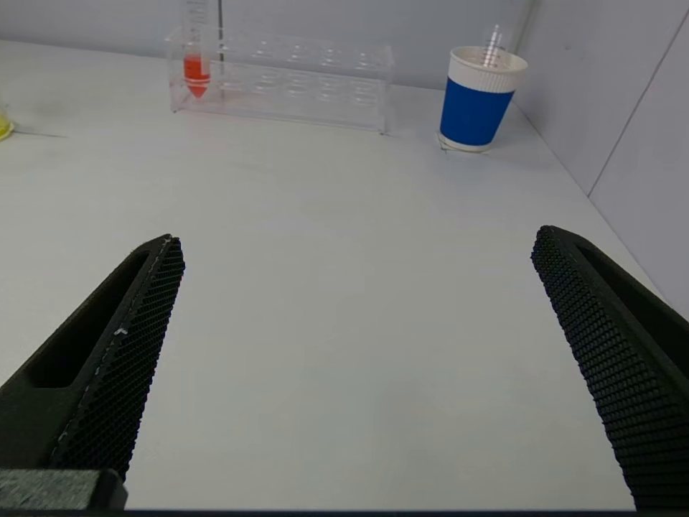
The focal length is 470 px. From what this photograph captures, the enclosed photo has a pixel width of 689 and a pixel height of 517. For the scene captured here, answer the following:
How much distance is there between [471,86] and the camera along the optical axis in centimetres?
46.1

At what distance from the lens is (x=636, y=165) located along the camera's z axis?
40.5 cm

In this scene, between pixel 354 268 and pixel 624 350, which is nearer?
pixel 624 350

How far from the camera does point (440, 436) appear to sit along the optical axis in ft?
0.78

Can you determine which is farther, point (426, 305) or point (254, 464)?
point (426, 305)

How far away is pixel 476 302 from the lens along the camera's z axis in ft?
1.06

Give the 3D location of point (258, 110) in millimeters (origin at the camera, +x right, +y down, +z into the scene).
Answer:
(-97, -164, 517)

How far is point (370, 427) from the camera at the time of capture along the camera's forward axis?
0.23 meters

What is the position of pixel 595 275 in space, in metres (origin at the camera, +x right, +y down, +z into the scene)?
(0.055, 0.004, 0.105)

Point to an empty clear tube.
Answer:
(491,44)

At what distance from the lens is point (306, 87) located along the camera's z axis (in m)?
0.55

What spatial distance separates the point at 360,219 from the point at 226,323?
153 mm

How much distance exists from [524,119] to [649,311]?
57.5 centimetres

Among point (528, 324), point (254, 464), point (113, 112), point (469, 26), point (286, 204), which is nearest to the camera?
point (254, 464)

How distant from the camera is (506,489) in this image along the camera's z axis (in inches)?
8.63

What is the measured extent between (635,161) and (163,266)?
16.63 inches

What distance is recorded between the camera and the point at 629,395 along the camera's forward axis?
0.09m

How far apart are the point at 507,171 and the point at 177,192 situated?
32.5 cm
